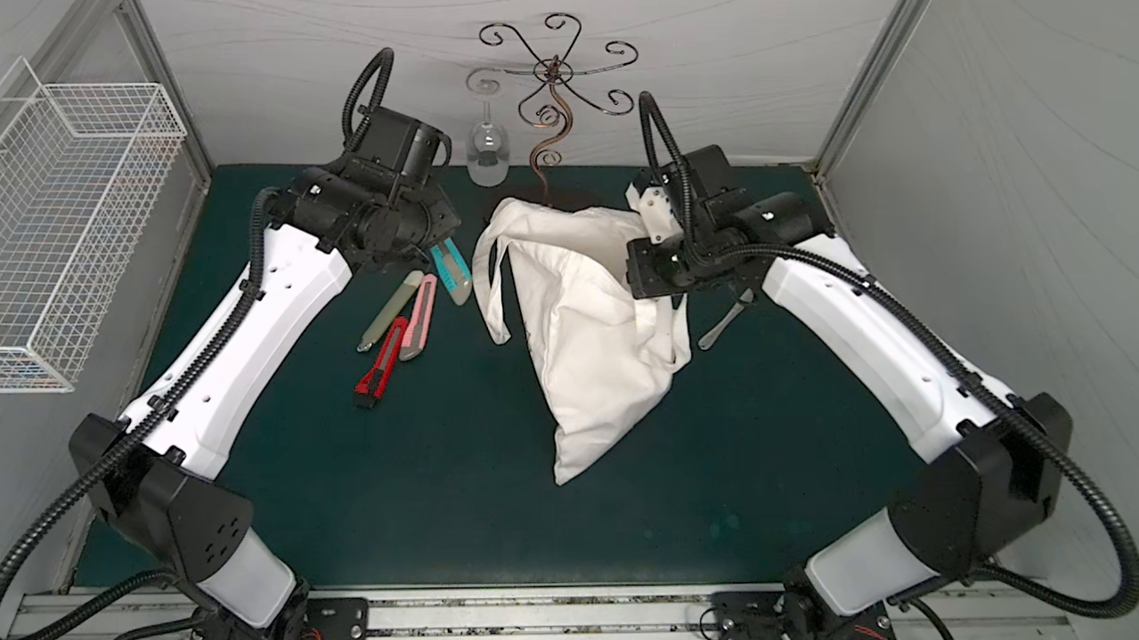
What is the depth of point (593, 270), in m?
0.766
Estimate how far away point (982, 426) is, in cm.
43.6
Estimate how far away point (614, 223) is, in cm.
84.2
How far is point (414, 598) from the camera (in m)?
0.780
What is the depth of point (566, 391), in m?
0.808
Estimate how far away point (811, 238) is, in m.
0.547
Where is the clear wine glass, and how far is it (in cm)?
(484, 149), 97.0 cm
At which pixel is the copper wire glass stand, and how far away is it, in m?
(544, 104), 0.855 m
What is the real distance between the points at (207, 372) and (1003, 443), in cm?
57.3
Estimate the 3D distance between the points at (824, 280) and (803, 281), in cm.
1.5
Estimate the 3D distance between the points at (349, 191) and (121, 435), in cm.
22.9
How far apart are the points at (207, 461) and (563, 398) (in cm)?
47.3
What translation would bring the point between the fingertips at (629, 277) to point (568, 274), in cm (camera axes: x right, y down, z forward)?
-8.4, -0.8, -6.2
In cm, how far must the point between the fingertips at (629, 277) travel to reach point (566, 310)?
11.0
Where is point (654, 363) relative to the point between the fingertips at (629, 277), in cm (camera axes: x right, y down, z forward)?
3.0, 10.7, -1.3
